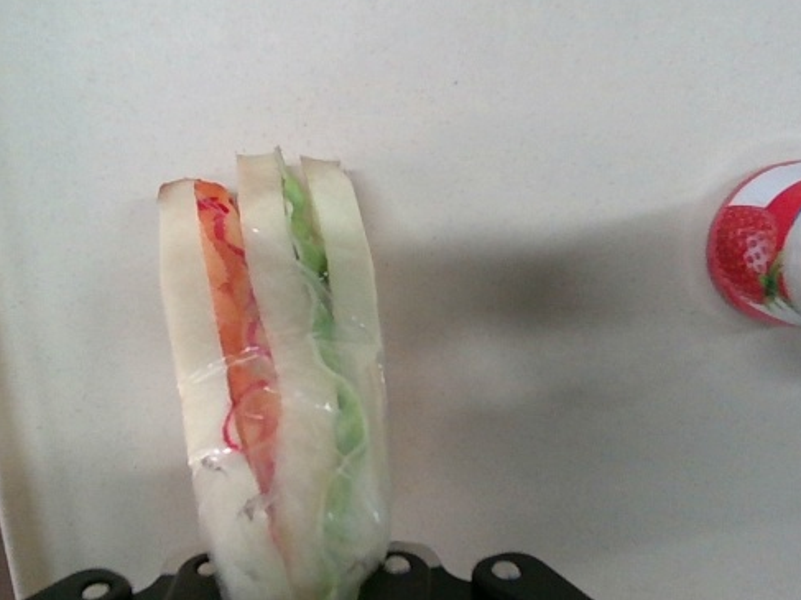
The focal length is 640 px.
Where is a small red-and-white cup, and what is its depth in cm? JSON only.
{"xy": [787, 244], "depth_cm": 16.1}
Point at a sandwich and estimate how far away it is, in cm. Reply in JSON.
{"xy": [282, 370], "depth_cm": 13.9}
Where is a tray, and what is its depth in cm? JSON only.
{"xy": [520, 91], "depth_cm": 18.9}
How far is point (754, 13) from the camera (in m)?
0.18
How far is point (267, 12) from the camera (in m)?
0.19
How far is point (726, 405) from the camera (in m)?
0.21
